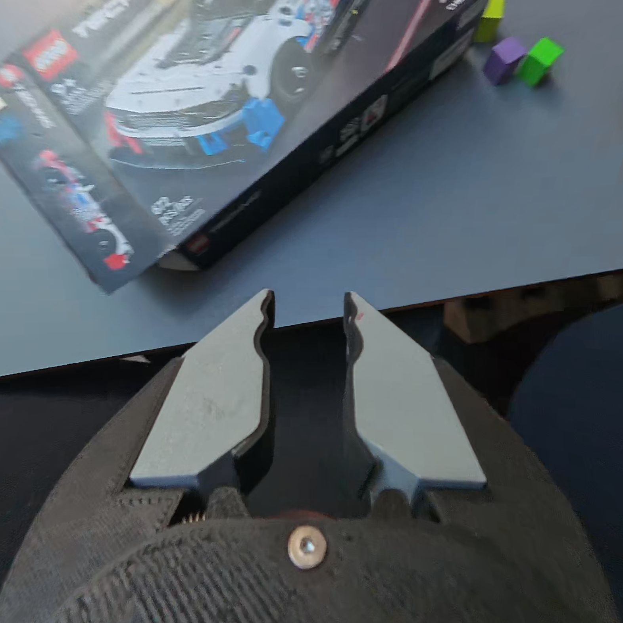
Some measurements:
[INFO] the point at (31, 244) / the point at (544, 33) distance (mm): 624
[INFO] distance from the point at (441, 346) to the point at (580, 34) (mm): 384
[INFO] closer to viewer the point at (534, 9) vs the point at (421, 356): point at (421, 356)
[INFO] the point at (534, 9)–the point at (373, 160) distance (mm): 257
